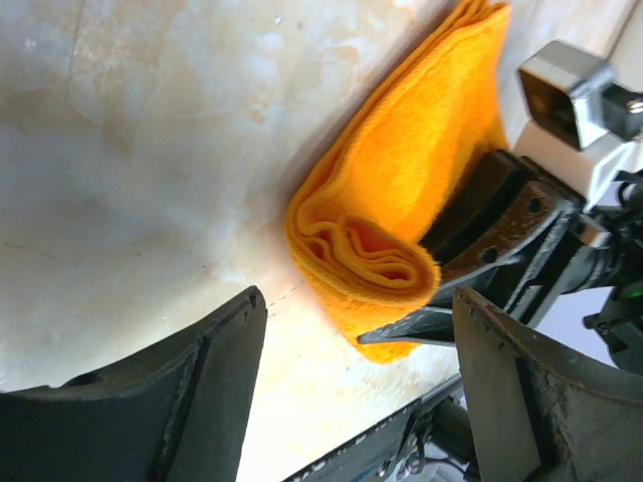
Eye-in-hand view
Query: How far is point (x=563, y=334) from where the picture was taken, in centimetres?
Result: Close to 74.9 centimetres.
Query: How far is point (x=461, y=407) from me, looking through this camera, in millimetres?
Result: 568 millimetres.
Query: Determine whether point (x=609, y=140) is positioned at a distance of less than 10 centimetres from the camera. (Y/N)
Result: N
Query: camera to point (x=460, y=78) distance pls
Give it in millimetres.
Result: The camera is 201 millimetres from point (x=460, y=78).
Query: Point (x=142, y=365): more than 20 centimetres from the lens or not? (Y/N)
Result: N
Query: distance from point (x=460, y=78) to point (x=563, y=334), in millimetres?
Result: approx 707 millimetres
